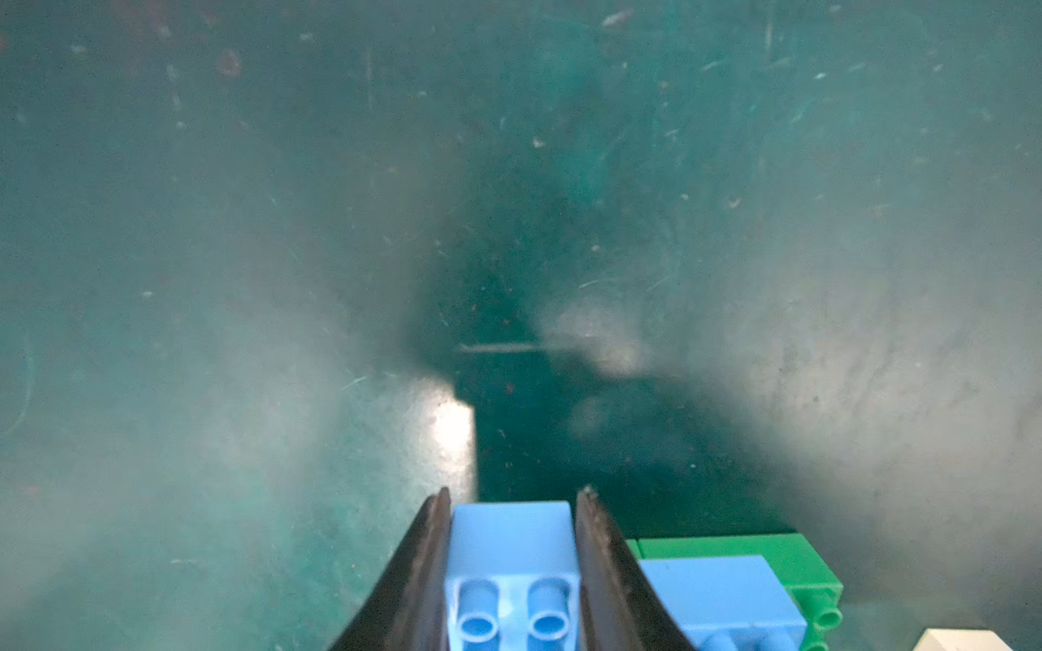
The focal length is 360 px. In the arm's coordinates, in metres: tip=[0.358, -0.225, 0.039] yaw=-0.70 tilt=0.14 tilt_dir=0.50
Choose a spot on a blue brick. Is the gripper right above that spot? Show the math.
Blue brick: at (512, 575)
Spot straight below the gripper: (517, 523)
Offset right in the image ≈ -0.002 m
Offset up in the image ≈ 0.004 m
Image right, in the arm's axes = (cos(yaw), sin(yaw)) = (cos(-0.70), sin(-0.70)) = (0.765, -0.644)
Image up, in the arm's axes = (-sin(yaw), cos(yaw)) = (0.644, 0.765)
Move = offset right × image right + offset up × image up = -0.002 × (0.765, -0.644) + 0.004 × (0.644, 0.765) = (0.001, 0.004) m
Goal = tip + move = (0.358, -0.225) + (0.001, 0.004) = (0.359, -0.221) m
Distance to move = √(0.001² + 0.004²) = 0.004 m
Lined up (within 0.02 m)? 0.004 < 0.02, so yes
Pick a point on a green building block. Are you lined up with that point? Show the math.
Green building block: at (808, 579)
Spot straight below the gripper: (517, 523)
Offset right in the image ≈ 0.099 m
Offset up in the image ≈ -0.041 m
Image right, in the arm's axes = (cos(yaw), sin(yaw)) = (cos(-0.70), sin(-0.70)) = (0.765, -0.644)
Image up, in the arm's axes = (-sin(yaw), cos(yaw)) = (0.644, 0.765)
Move = offset right × image right + offset up × image up = 0.099 × (0.765, -0.644) + (-0.041) × (0.644, 0.765) = (0.049, -0.095) m
Goal = tip + move = (0.358, -0.225) + (0.049, -0.095) = (0.407, -0.320) m
Distance to move = √(0.049² + (-0.095)²) = 0.107 m
Lined up (within 0.02 m)? 0.107 ≥ 0.02, so no
